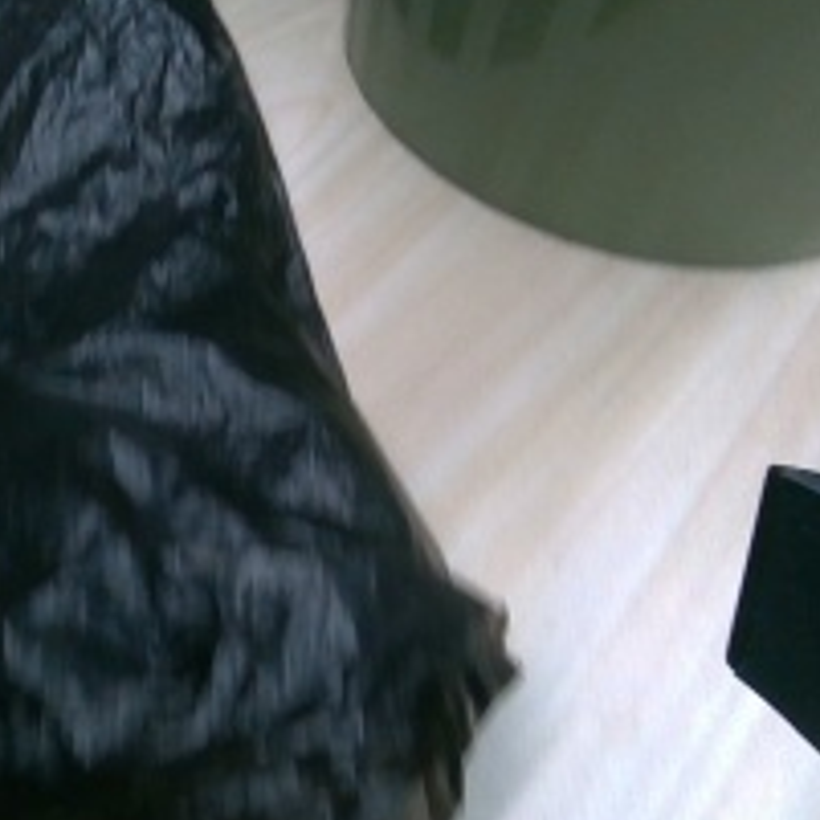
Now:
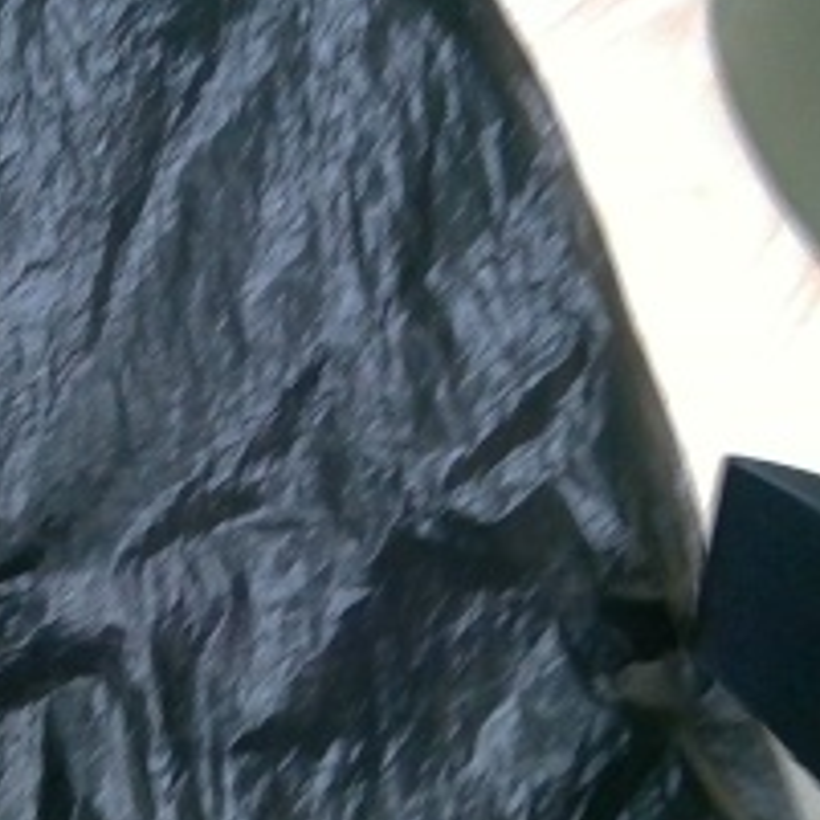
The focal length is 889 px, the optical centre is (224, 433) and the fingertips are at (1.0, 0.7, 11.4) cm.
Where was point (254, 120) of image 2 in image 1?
[72, 51]
